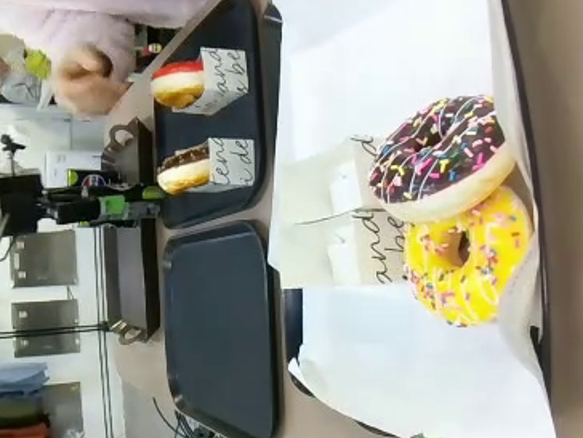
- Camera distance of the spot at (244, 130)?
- The camera is 664 mm from the spot at (244, 130).
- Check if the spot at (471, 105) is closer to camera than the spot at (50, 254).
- yes
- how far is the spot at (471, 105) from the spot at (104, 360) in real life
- Best guess: 4217 mm.
